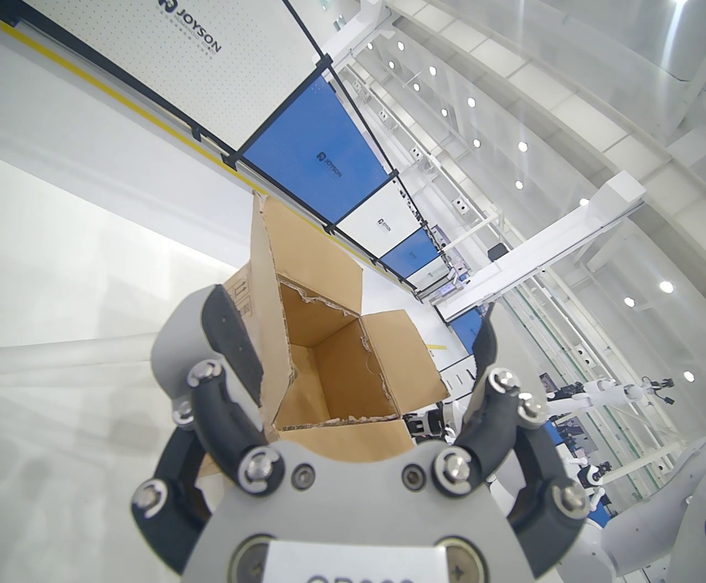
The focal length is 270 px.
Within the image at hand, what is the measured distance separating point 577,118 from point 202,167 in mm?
5830

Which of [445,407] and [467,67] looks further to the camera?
[467,67]

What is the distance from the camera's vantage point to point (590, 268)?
5463 millimetres

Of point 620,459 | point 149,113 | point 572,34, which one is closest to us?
point 149,113

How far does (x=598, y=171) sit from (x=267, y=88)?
18.386ft

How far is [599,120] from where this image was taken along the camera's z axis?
4.07 metres

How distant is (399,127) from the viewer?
5.95m

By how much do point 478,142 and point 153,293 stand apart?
737.6 cm

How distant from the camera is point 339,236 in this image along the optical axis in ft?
11.26

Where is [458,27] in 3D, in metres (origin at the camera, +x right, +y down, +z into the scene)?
(2.016, -5.322, 4.909)

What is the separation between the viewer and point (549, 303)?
592.3 cm

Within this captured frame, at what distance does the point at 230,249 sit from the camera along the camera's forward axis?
5.345 ft

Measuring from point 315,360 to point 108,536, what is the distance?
44.0 cm

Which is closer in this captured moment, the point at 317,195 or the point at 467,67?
the point at 317,195

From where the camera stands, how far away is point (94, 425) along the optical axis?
0.27 metres

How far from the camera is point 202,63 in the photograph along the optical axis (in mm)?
1604

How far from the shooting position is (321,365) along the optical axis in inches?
24.37

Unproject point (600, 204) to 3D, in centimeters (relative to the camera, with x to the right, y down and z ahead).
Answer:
(412.6, -149.1, 423.4)

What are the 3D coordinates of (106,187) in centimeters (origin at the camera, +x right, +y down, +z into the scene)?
(-117.7, -48.7, 116.0)

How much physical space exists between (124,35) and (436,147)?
6263 millimetres

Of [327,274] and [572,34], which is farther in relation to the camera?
[572,34]

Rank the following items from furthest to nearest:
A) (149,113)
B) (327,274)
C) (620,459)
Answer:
(620,459)
(149,113)
(327,274)

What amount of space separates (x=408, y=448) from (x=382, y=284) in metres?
3.56
